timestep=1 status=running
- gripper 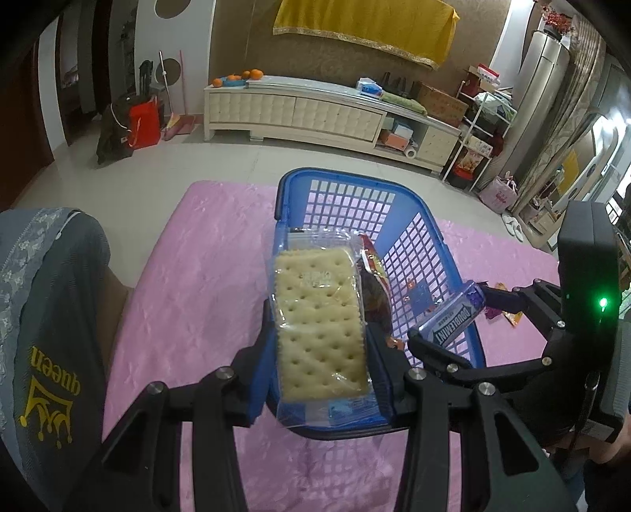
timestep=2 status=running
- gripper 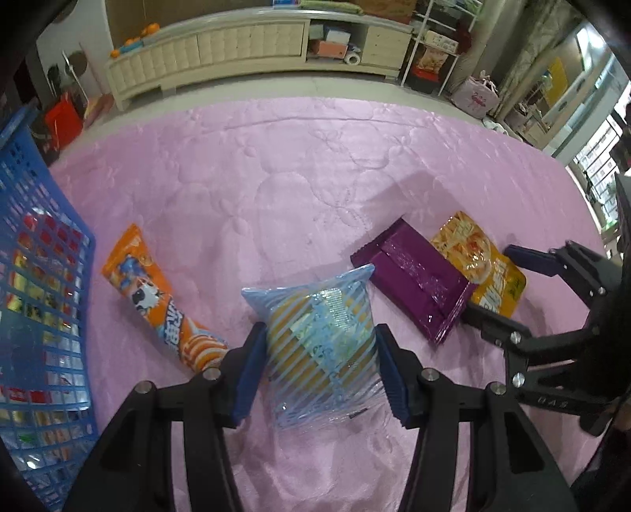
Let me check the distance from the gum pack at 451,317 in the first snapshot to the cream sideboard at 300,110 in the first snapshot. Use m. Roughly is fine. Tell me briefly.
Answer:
About 1.46 m apart.
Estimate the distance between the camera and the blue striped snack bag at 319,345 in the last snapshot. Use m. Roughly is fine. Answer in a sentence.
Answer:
The camera is 0.10 m from the blue striped snack bag at 319,345 in the last snapshot.
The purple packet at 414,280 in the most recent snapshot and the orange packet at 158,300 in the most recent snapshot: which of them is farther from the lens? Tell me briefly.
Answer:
Looks like the purple packet.
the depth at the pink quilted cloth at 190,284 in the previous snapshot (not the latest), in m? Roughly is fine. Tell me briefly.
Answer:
I'd estimate 0.28 m.
